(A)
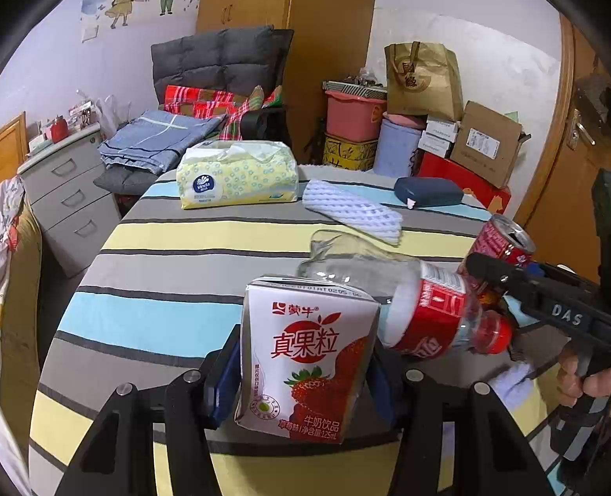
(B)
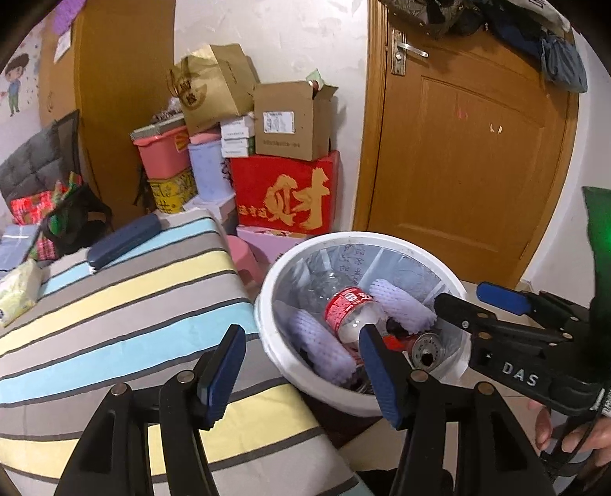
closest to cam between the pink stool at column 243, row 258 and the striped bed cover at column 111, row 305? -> The striped bed cover
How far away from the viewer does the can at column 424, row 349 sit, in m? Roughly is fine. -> 0.23 metres
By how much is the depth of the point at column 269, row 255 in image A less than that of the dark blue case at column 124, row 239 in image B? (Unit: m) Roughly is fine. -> 0.10 metres
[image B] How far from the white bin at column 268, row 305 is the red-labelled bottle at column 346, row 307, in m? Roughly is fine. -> 0.08 metres
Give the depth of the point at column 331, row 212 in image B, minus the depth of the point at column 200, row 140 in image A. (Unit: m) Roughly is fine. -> 0.43 metres
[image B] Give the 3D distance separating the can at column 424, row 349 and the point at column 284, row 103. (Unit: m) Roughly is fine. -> 0.74 metres
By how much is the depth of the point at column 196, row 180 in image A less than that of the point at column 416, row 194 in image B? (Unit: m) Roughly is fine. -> 0.61 metres
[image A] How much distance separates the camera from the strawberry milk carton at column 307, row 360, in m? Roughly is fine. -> 0.08 metres
